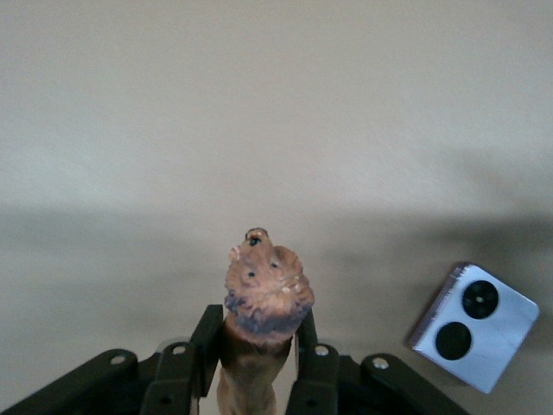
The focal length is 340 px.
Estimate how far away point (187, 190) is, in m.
0.265
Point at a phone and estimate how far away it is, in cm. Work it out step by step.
Location: (477, 323)
Endpoints: (446, 369), (501, 283)
Size in pixels = √((501 − 446)² + (369 − 283)²) = 102 px
Physical size ≈ 8.1 cm
Depth = focal length × physical size / size in pixels = 340 × 8.1 / 102 = 27.0 cm
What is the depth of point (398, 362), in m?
0.110
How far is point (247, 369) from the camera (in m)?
0.124
